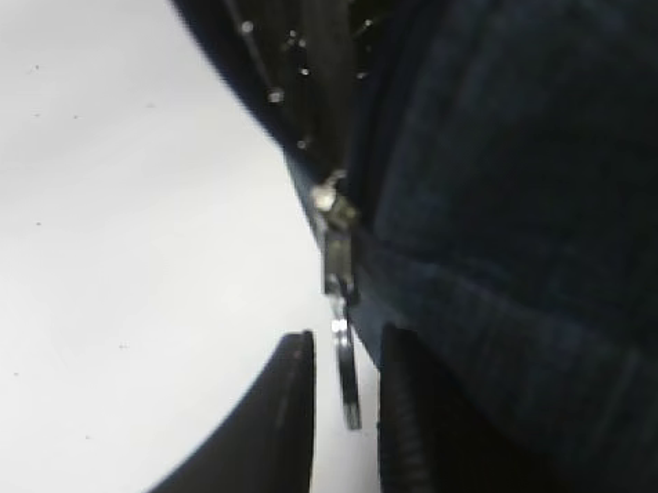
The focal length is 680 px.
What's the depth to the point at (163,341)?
19.8cm.
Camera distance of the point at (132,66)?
27.5cm.
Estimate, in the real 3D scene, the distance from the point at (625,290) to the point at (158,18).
26.4cm.
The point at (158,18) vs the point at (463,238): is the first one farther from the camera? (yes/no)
Yes.
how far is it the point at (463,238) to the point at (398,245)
1.1cm.
